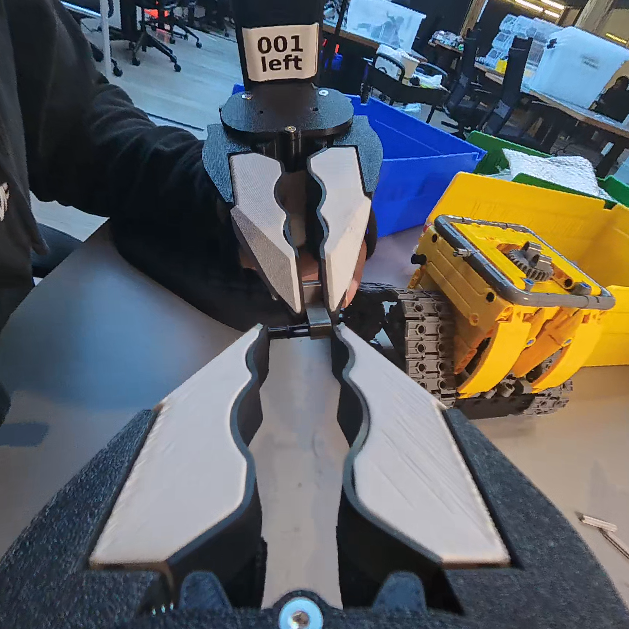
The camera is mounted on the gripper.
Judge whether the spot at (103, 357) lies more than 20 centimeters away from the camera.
yep

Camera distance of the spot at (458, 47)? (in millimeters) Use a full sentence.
The depth of the spot at (458, 47) is 5153 millimeters.

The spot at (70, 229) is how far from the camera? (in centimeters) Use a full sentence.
The spot at (70, 229) lies at roughly 57.6 centimeters from the camera.

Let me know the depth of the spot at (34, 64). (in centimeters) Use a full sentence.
Along the camera's viewing axis, the spot at (34, 64) is 28.5 centimeters out.

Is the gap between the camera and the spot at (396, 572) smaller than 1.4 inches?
nope

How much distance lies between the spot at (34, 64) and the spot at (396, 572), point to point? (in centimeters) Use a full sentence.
The spot at (34, 64) and the spot at (396, 572) sit about 36.6 centimeters from each other.

